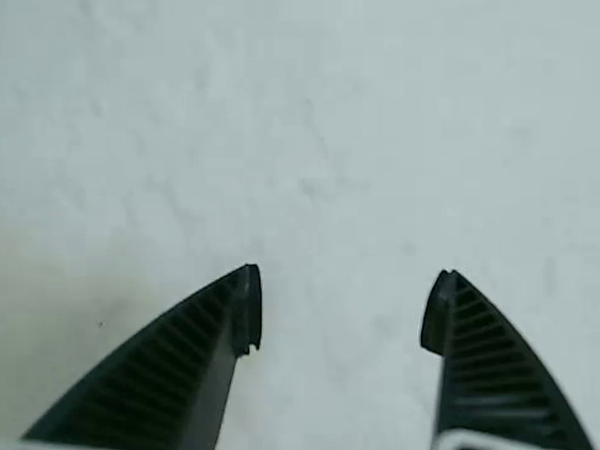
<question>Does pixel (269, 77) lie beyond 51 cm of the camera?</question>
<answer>Nope.</answer>
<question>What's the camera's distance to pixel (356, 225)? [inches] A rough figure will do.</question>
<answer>8 in, roughly.</answer>
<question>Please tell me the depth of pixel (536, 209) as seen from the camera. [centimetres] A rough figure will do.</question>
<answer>That's 21 cm.</answer>
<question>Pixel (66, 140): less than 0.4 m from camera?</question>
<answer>Yep.</answer>
